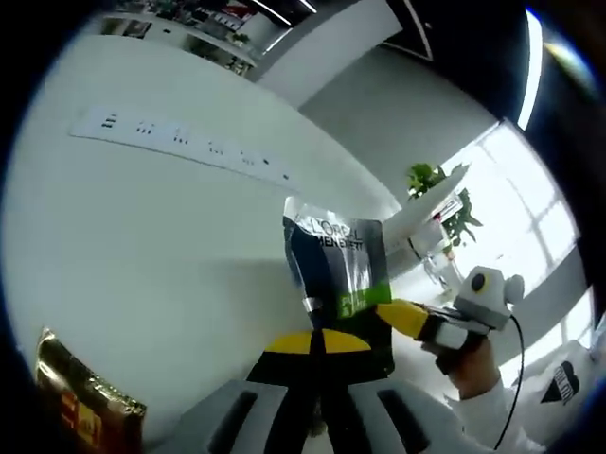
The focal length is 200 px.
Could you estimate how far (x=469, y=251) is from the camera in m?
1.69

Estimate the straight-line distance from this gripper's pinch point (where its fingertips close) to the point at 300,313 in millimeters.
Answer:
60

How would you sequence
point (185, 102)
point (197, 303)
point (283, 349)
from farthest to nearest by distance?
point (185, 102), point (197, 303), point (283, 349)

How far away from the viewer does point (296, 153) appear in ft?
1.41

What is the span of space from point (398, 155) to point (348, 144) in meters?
0.72

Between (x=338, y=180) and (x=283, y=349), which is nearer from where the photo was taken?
(x=283, y=349)

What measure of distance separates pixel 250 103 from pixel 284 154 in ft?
0.73

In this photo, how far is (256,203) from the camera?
225mm

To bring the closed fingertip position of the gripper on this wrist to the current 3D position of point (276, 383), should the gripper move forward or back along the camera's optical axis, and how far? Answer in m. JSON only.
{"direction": "back", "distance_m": 0.064}

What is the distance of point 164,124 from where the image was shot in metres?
0.17

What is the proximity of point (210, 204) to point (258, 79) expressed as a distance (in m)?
2.47

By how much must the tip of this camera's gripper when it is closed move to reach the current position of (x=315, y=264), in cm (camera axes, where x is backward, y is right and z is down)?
(-1.1, 0.5, -3.3)

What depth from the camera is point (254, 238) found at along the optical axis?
193 millimetres

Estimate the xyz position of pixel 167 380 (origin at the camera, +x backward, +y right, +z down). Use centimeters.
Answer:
(-7.1, -8.4, 8.2)

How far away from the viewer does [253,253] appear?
0.18 meters

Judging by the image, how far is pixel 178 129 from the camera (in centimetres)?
18.6

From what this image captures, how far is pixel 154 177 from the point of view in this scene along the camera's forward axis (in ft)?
0.44

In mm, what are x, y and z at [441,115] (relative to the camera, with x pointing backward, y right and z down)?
(-1743, 1594, -1516)

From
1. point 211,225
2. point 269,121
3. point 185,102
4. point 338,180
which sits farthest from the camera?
point 338,180

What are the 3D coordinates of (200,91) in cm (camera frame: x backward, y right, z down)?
(-27.6, -22.5, -29.8)

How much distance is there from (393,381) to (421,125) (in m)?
2.70

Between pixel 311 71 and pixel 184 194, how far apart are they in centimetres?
258.9

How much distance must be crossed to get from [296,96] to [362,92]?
41.14 inches

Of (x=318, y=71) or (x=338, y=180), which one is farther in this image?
(x=318, y=71)

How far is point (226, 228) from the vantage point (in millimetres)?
174

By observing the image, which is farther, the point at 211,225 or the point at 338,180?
the point at 338,180

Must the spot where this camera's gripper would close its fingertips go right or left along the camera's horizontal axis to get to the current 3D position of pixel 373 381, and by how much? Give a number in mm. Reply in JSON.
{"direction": "right", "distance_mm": 25}
